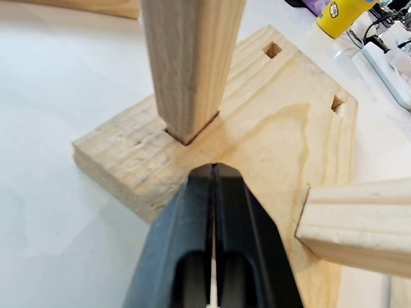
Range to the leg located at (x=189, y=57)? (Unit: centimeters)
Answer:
6.5 cm
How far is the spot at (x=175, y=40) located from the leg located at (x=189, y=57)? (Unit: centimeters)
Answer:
0.6 cm
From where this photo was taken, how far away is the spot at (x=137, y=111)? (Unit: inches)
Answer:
4.2 in
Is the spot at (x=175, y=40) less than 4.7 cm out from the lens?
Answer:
no
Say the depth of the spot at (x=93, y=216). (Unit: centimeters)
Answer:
9.6 cm
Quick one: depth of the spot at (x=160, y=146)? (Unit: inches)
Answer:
4.0 in
